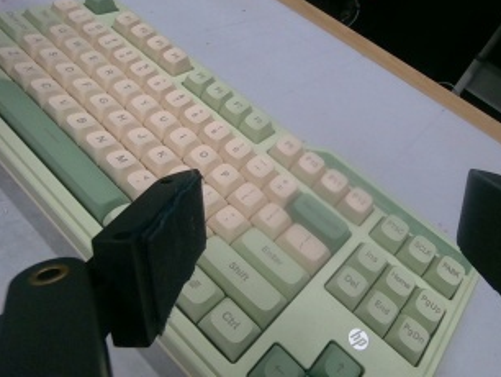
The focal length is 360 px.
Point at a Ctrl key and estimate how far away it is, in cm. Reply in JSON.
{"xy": [231, 330], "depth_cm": 15.3}
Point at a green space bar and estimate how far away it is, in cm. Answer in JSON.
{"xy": [99, 194], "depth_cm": 17.9}
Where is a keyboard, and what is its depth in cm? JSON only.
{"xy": [326, 290], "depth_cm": 18.5}
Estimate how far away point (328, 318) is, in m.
0.174
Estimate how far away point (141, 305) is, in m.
0.066
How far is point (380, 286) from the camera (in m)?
0.189
